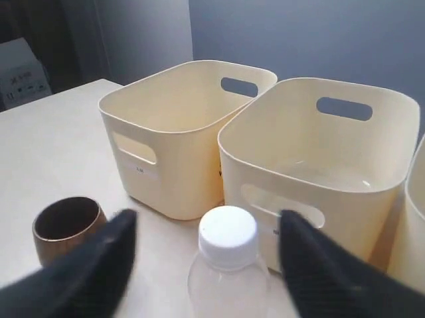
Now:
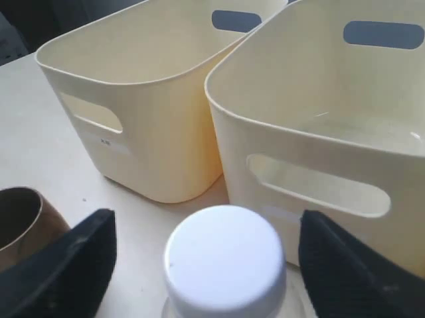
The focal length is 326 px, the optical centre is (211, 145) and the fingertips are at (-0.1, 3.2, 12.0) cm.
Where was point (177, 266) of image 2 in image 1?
[207, 229]
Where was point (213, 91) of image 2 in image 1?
[223, 141]
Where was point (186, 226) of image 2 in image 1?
[209, 214]
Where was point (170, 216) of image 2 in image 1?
[180, 229]
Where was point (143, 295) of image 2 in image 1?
[159, 284]
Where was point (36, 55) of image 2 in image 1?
[98, 104]
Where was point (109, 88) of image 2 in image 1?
[154, 133]
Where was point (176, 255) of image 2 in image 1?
[205, 224]
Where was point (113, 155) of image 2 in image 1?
[144, 180]
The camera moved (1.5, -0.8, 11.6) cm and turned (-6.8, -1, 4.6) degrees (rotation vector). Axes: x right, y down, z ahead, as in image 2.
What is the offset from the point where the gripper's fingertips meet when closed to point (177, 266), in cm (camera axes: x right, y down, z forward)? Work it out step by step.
Same point in image 1: (207, 229)
Lens distortion: small
Corrected for the turn = (207, 229) rotated by (6.8, 1, -4.6) degrees = (218, 189)
Parallax in y = 189 - 266 = -77 px
Pixels from centre = 189 - 145 = 44 px
Depth = (focal length * move down - pixels from centre * move ahead) / parallax = (326 * (-0.8) - 44 * 11.6) / (-77) = (-260.8 - 510.4) / (-77) = -771.2 / (-77) = 10.0 cm
Right of the camera = (x - centre x) * depth / focal length = (177 - 211) * 10.0 / 326 = -1.0 cm
Down from the camera = (y - centre y) * depth / focal length = (266 - 145) * 10.0 / 326 = 3.7 cm
Offset = (right, down, depth) - fingertips = (-1.0, 3.7, 10.0) - (-0.1, 3.2, 12.0) = (-0.9, 0.5, -2.0) cm
Between the fingers? yes
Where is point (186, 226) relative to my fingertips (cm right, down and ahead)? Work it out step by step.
Same point in image 1: (209, 214)
Lens distortion: small
Corrected for the turn = (209, 214) rotated by (6.8, 1, -4.6) degrees = (219, 174)
Parallax in y = 174 - 226 = -52 px
Pixels from centre = 174 - 145 = 29 px
Depth = (focal length * move down - pixels from centre * move ahead) / parallax = (326 * (-0.8) - 29 * 11.6) / (-52) = (-260.8 - 336.4) / (-52) = -597.2 / (-52) = 11.5 cm
Right of the camera = (x - centre x) * depth / focal length = (186 - 211) * 11.5 / 326 = -0.9 cm
Down from the camera = (y - centre y) * depth / focal length = (226 - 145) * 11.5 / 326 = 2.9 cm
Offset = (right, down, depth) - fingertips = (-0.9, 2.9, 11.5) - (-0.1, 3.2, 12.0) = (-0.8, -0.3, -0.5) cm
Between the fingers? yes
